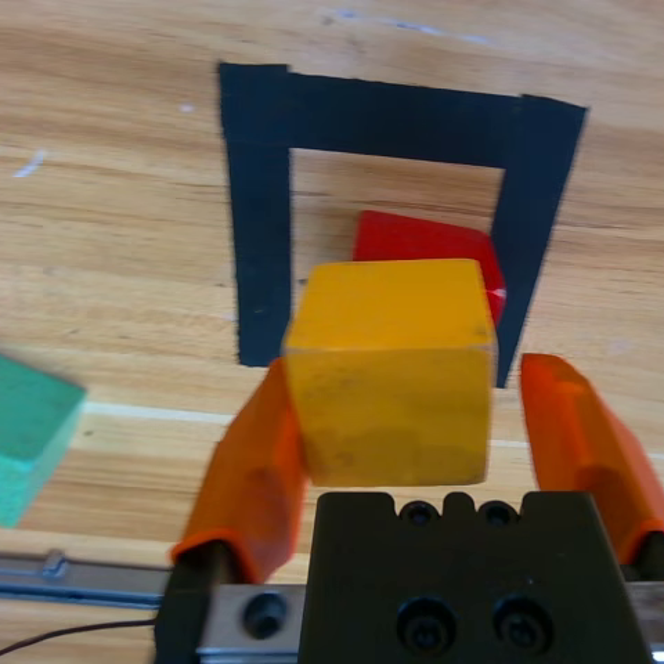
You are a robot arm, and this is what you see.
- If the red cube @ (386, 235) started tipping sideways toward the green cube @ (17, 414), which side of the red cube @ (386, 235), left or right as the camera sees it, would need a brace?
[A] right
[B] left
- B
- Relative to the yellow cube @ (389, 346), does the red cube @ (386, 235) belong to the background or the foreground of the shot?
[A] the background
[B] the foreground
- A
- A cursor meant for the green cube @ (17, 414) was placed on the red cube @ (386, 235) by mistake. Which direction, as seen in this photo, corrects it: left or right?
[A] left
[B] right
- A
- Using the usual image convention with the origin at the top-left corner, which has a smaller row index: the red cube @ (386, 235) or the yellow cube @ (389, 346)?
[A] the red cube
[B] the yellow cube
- A
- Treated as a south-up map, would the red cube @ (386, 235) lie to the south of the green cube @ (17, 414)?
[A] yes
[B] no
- A
